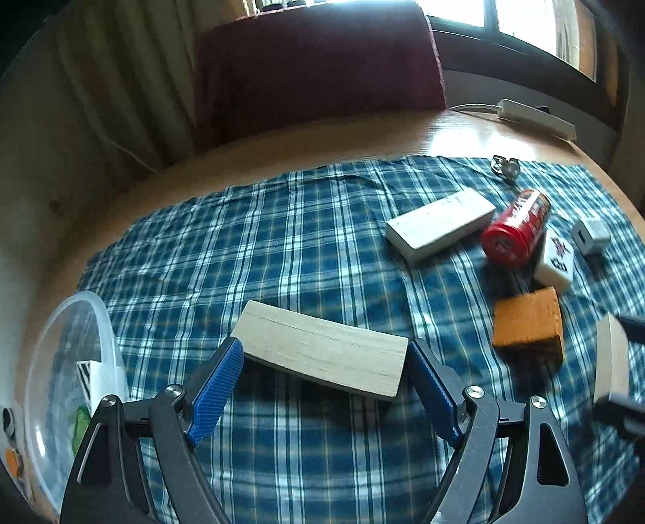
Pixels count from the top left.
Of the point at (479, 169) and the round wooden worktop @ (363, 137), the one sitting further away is the round wooden worktop @ (363, 137).
